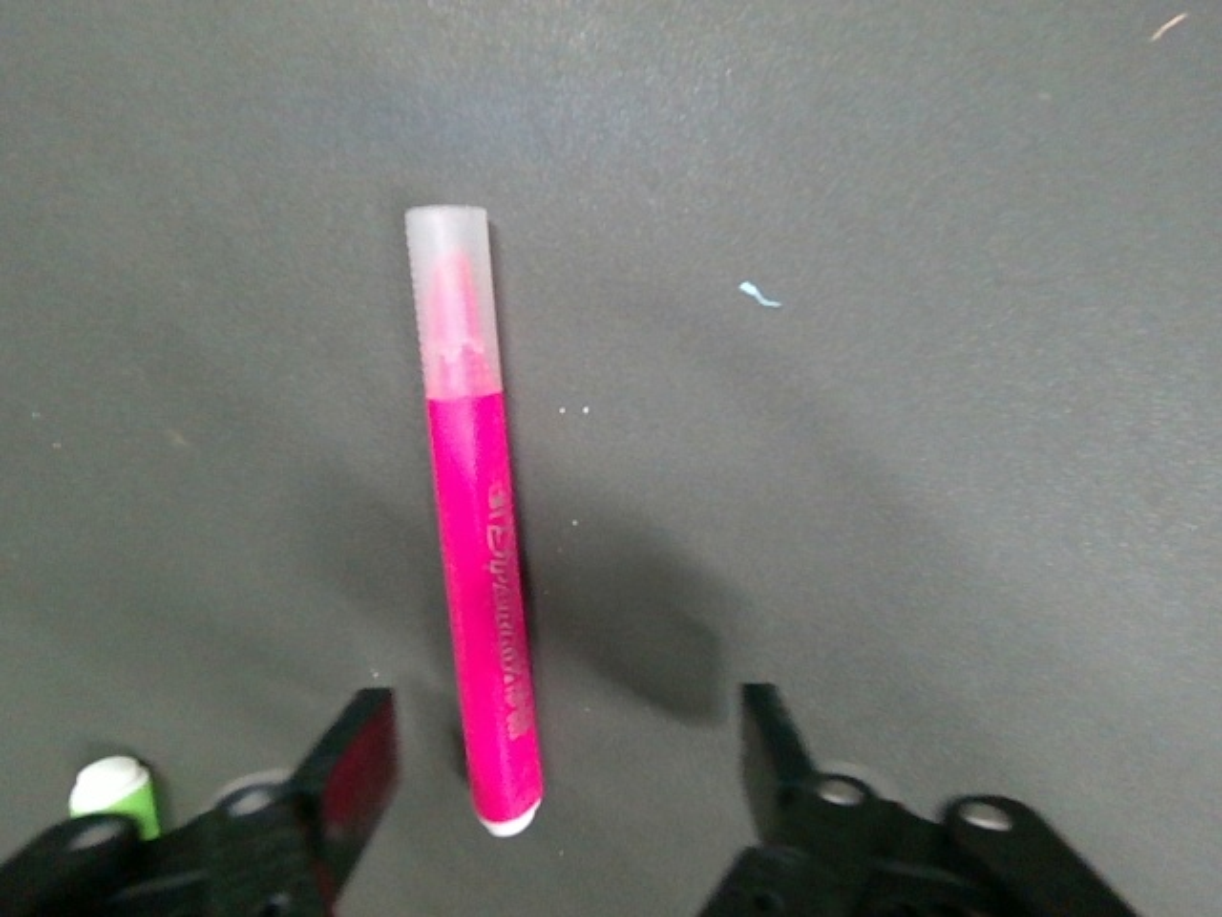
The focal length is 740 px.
Q: So how far away from us is the pink marker at x=472, y=554 in this picture? Tell me briefly.
A: The depth of the pink marker at x=472, y=554 is 15 cm.
Q: Length of the pink marker at x=472, y=554? Tell me briefly.
A: Lengthwise, the pink marker at x=472, y=554 comes in at around 13 cm.
